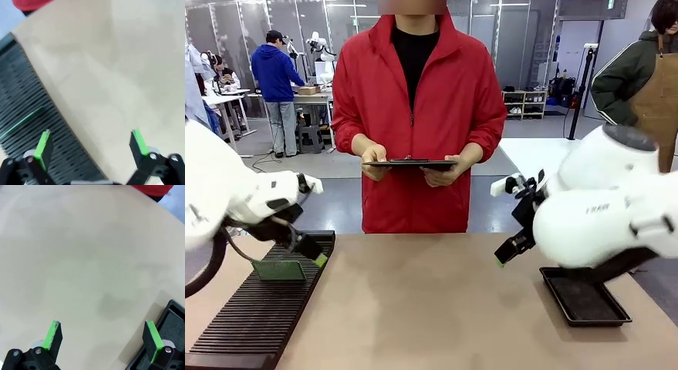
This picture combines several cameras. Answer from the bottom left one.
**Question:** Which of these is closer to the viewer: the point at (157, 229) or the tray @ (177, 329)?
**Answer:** tray @ (177, 329)

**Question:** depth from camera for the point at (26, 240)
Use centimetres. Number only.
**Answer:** 32.0

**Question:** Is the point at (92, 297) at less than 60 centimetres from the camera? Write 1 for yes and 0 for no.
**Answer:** 1

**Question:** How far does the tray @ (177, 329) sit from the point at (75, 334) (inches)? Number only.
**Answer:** 9.3

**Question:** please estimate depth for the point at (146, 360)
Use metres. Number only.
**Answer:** 0.274

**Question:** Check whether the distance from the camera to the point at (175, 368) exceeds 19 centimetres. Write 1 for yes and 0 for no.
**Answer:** 0

